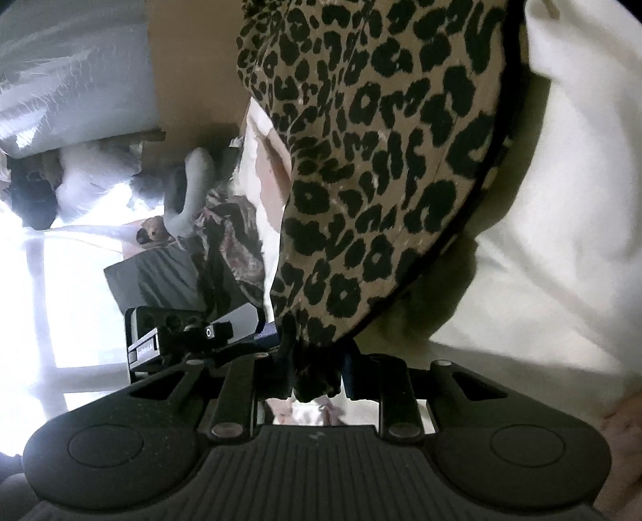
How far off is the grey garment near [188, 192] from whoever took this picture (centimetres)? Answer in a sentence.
From the lens, the grey garment near [188, 192] is about 75.0 cm away.

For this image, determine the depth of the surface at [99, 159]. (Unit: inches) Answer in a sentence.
In this image, the depth of the surface at [99, 159] is roughly 26.8 in.

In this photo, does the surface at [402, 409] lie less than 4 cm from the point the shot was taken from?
no

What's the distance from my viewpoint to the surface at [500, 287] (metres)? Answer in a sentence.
From the viewpoint of this photo, the surface at [500, 287] is 0.094 m away.

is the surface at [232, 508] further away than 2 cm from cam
yes

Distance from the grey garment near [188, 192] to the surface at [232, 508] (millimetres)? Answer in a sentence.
Between the surface at [232, 508] and the grey garment near [188, 192], the distance is 825 mm.

